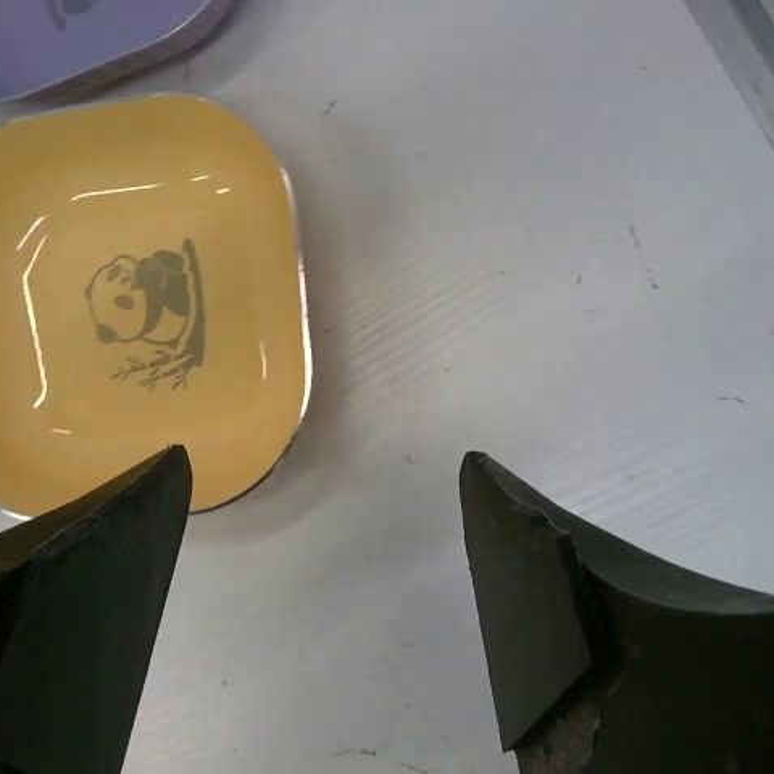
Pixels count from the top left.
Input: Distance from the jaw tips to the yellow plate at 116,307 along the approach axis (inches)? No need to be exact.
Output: Around 4 inches to go.
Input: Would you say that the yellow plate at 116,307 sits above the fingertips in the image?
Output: Yes.
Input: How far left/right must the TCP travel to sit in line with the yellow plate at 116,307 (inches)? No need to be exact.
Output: Should be 3 inches to the left.
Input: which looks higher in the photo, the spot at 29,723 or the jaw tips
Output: The jaw tips are higher in the photo.
